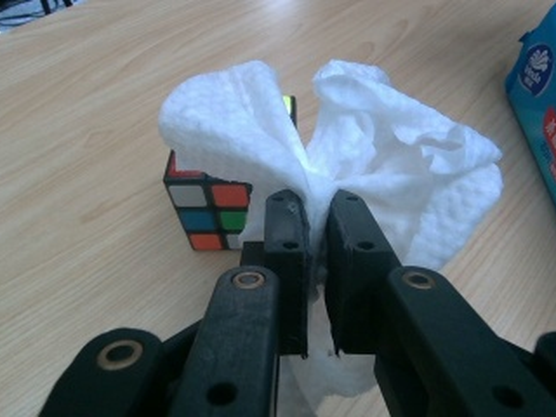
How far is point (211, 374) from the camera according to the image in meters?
0.049

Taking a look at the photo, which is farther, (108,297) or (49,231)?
(49,231)

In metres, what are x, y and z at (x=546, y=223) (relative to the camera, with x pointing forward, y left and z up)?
(0.205, -0.147, -0.008)

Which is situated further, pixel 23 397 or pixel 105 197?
pixel 105 197

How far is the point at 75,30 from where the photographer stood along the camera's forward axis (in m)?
0.336

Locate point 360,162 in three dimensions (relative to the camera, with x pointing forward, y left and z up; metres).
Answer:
(0.097, -0.021, 0.012)

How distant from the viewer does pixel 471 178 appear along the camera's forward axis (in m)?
0.092

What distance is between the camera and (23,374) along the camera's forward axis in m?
0.165

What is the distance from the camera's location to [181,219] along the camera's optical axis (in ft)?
0.574

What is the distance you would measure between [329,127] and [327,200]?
2.4 centimetres

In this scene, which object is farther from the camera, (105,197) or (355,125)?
(105,197)

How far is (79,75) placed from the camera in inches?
11.63

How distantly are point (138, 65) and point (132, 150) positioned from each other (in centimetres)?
9.8

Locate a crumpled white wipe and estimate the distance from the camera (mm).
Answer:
[377, 165], 96 mm

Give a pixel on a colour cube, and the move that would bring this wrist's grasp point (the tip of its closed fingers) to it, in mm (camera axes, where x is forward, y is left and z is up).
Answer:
(209, 214), offset (59, 41, 4)

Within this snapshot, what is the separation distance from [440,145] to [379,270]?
0.039m

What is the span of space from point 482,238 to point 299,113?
138mm

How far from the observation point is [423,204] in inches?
3.62

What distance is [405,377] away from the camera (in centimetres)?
6.3
